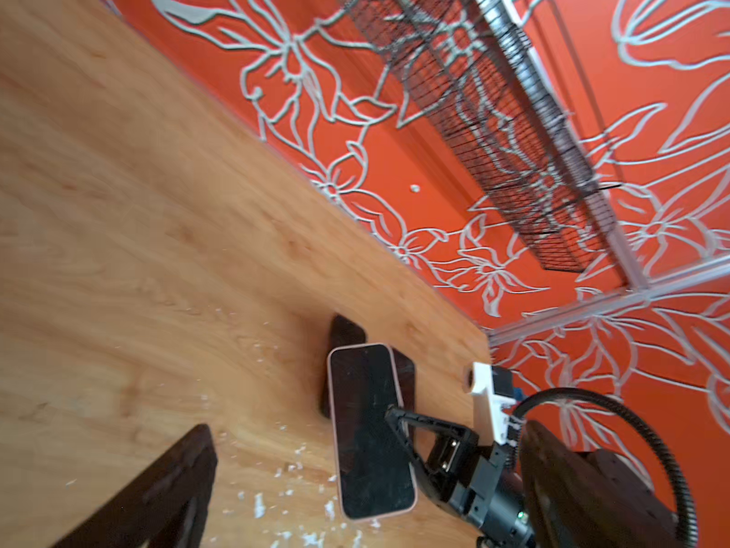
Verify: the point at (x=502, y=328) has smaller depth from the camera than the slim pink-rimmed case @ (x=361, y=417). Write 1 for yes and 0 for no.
0
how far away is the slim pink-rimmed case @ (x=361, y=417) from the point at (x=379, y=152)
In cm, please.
About 44.3cm apart.
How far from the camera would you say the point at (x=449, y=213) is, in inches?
26.5in or so.
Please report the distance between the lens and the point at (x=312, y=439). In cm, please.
Estimated at 40.2cm.
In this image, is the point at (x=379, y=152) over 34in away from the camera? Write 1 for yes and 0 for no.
0
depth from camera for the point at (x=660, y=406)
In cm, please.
Estimated at 66.7cm.
